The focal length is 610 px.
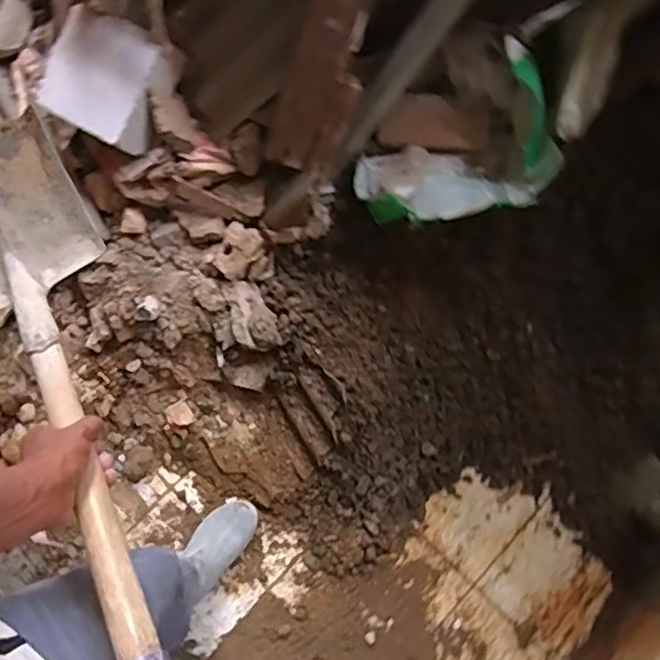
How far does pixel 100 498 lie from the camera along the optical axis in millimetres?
581

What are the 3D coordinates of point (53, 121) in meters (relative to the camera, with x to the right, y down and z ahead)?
(-0.534, -0.402, 1.174)

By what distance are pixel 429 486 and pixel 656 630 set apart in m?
0.47

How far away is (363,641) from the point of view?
1.22 m

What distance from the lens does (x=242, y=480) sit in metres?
1.28

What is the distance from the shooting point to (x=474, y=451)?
1281 mm

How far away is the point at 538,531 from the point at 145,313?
2.984 ft

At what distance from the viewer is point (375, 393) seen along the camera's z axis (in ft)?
3.78

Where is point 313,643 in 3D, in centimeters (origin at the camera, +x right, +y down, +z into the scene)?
(-3.3, 62.7, 121.7)

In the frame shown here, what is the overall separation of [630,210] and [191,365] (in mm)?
863

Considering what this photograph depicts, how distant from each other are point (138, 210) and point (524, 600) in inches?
42.83

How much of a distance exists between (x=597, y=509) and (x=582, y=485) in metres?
0.05

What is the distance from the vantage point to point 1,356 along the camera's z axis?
128.5cm

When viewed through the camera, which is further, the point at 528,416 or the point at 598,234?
the point at 528,416

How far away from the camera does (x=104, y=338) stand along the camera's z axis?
123.5cm

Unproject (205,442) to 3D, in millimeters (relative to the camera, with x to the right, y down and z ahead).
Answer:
(-264, 239, 1290)

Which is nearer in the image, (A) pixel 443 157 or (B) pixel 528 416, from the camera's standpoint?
(A) pixel 443 157

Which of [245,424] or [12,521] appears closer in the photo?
[12,521]

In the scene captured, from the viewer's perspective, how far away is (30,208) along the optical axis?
0.85 m

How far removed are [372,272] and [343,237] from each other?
83 millimetres

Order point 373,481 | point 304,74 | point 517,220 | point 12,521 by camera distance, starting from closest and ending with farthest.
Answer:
point 12,521 → point 304,74 → point 517,220 → point 373,481

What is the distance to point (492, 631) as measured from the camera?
4.030 feet

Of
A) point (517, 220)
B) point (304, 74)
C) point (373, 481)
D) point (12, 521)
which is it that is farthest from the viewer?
point (373, 481)
